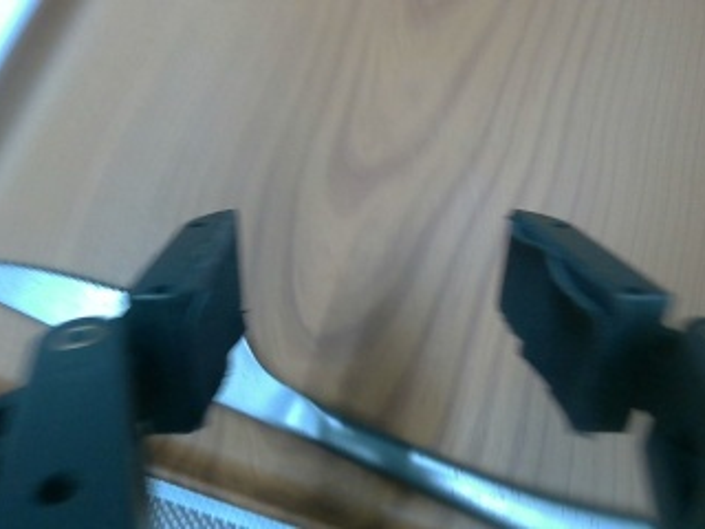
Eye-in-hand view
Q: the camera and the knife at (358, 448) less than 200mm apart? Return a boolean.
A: True
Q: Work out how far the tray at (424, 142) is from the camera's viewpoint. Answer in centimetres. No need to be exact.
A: 16cm
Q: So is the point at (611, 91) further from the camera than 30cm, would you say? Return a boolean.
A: False
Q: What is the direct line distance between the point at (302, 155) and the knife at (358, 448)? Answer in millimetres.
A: 92mm
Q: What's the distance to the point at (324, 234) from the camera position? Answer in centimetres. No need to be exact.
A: 15cm
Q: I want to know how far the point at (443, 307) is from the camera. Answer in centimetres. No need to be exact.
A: 15cm
